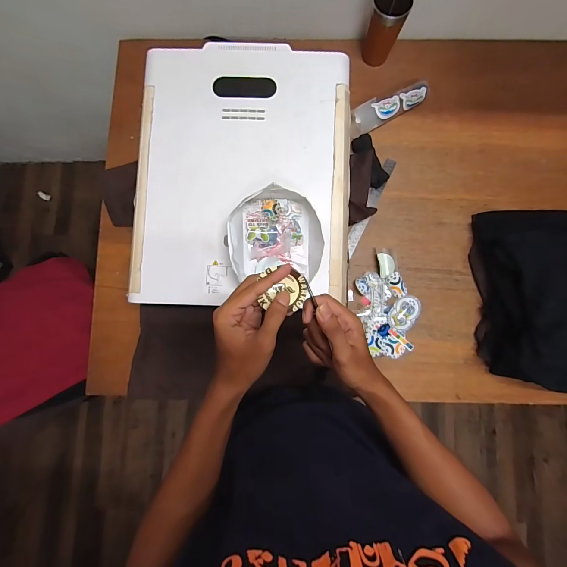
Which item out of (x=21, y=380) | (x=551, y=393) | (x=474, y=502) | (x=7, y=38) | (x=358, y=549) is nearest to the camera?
(x=358, y=549)

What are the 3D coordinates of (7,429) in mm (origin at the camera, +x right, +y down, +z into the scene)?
(-1165, 611, 1333)

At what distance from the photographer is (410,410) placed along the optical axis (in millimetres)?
388

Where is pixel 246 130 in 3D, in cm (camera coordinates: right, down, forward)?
(-7.1, -29.6, 58.7)

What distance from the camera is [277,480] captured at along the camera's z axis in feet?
1.175

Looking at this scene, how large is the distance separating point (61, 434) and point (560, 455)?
2.257 metres

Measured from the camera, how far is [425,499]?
330 mm

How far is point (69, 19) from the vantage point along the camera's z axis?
142.9cm

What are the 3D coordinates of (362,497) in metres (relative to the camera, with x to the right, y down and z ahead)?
(0.081, 0.219, 0.331)

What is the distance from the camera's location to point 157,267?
572mm

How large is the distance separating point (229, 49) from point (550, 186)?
808 mm

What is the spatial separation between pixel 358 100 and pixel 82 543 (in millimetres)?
2051

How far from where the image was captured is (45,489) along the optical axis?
1.405 m

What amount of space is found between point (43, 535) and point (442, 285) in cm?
193.0

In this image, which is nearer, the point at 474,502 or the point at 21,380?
the point at 474,502

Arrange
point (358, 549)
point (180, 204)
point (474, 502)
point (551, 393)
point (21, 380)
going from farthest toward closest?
point (21, 380), point (551, 393), point (180, 204), point (474, 502), point (358, 549)

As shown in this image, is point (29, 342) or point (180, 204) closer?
point (180, 204)

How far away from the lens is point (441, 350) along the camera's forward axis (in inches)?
28.51

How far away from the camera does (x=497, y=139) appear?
2.462 feet

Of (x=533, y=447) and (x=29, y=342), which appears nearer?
(x=29, y=342)

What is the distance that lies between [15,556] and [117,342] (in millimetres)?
1463

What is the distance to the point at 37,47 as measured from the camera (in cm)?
139.6

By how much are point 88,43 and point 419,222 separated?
1.844 meters
